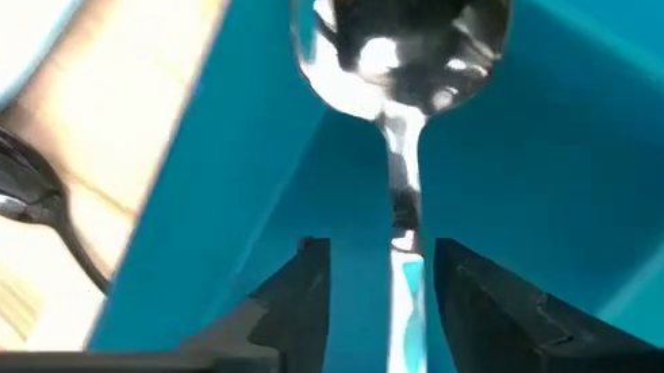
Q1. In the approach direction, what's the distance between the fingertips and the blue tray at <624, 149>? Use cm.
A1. 2.1 cm.

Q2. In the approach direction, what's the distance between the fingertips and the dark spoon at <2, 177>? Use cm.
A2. 4.7 cm.

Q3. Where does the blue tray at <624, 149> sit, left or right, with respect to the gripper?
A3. Right.

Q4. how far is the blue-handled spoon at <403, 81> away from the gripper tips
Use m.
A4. 0.045 m.

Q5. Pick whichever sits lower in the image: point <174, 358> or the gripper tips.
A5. Point <174, 358>.

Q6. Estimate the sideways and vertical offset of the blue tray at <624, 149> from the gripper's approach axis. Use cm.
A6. Right by 6.5 cm, then up by 2.3 cm.

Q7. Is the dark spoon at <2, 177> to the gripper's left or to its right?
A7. Left.

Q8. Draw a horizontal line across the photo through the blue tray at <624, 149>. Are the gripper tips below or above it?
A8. Below.

